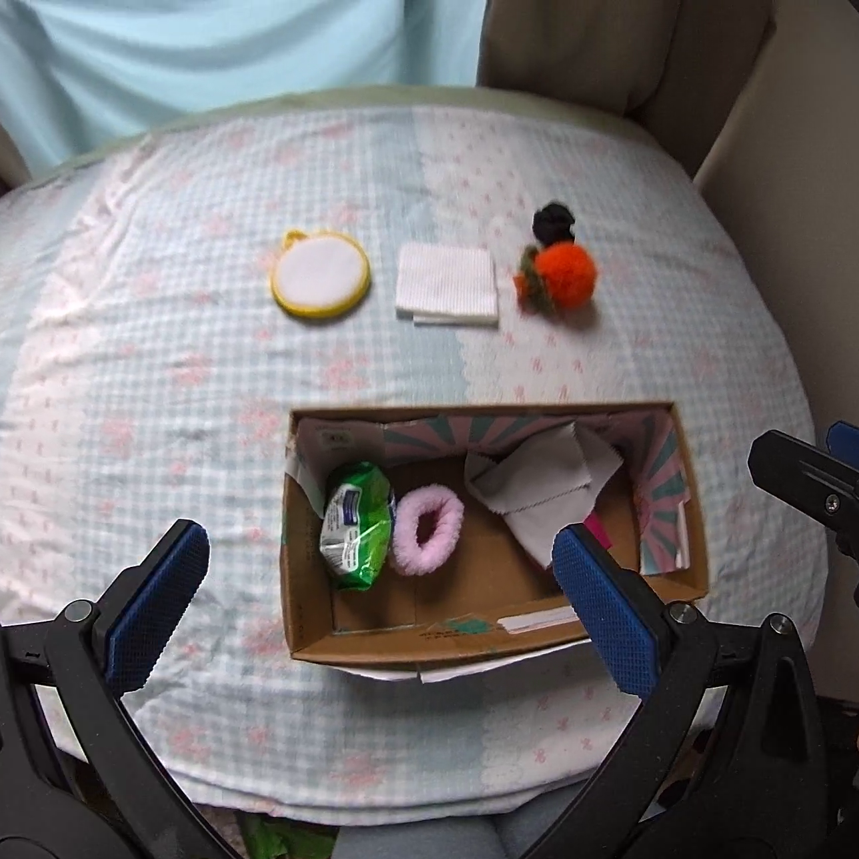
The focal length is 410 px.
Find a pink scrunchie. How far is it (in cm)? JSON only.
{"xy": [425, 531], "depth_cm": 31.9}
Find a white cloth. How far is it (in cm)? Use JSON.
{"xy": [446, 284], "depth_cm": 43.1}
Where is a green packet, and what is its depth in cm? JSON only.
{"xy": [355, 527], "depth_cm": 30.2}
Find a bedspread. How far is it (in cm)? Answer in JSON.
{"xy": [115, 373], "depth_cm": 40.1}
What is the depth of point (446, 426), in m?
0.303
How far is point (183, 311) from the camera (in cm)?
42.6
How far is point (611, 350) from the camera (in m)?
0.405
